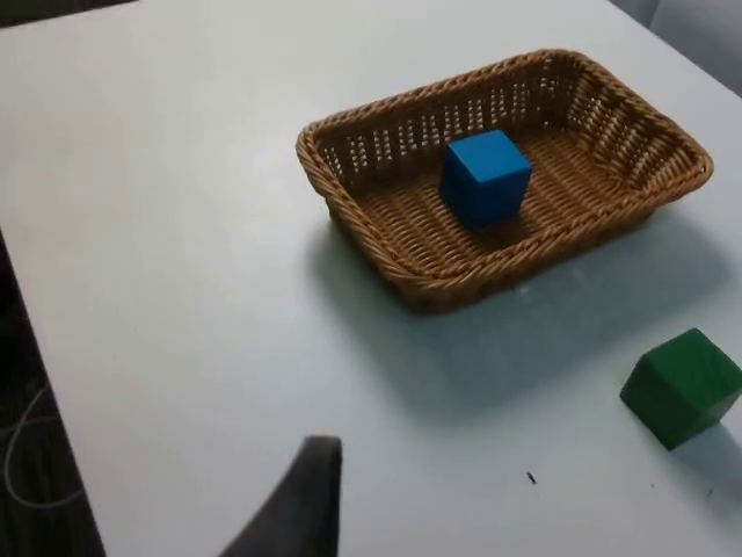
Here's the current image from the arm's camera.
**Question:** If a text caption were centered exactly between the blue cube seen at 485,176 and the green cube seen at 684,383, on which side of the caption would the blue cube seen at 485,176 be: left or right?
**Answer:** left

**Question:** If the gripper drifted off the green cube seen at 684,383 and ended up over the blue cube seen at 485,176, which way did it drift, right or left?
**Answer:** left

**Question:** With only a small cloth at hand, which would be harder to cover completely, the brown woven wicker basket seen at 609,159 or the blue cube seen at 485,176?
**Answer:** the brown woven wicker basket

**Question:** If you faced the camera, which of your ears, left or right, would be farther from the brown woven wicker basket seen at 609,159?
**Answer:** right

**Question:** Cropping away the upper part of the picture bit by bit, which of the green cube seen at 684,383 or the blue cube seen at 485,176 is the last to remain?
**Answer:** the green cube

